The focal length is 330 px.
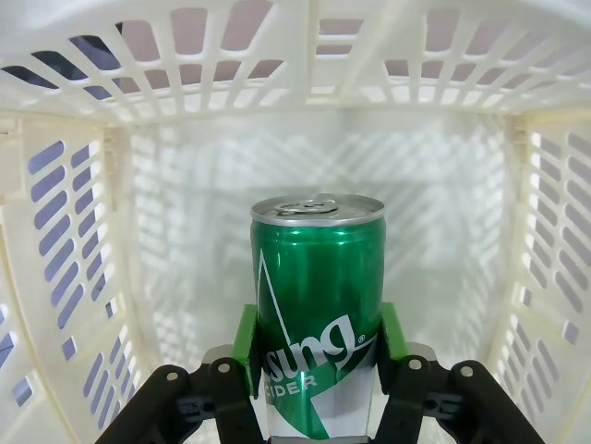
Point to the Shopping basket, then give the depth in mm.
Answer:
(82, 278), 136 mm

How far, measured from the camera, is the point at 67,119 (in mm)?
116

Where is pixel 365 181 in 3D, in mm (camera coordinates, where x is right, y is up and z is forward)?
(36, 24, 169)

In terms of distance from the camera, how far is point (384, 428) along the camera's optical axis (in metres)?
0.073

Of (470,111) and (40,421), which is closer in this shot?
(40,421)

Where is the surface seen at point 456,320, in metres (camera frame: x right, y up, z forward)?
(0.101, -0.058, 0.187)

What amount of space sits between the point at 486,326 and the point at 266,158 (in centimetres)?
17.3

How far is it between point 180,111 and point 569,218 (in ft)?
0.627

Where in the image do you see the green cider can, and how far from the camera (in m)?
[316, 268], 0.109 m

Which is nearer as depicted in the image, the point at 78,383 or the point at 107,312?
the point at 78,383

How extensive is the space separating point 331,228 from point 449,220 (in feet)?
0.325

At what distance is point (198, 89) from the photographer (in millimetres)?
112

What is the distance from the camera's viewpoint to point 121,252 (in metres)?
0.174

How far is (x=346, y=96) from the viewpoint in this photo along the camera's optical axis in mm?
134

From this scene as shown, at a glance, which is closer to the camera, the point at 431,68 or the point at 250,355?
the point at 431,68

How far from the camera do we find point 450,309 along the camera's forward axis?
185 millimetres

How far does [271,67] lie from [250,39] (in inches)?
0.96

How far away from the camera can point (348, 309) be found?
11.2 centimetres

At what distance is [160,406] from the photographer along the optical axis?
8.2 cm
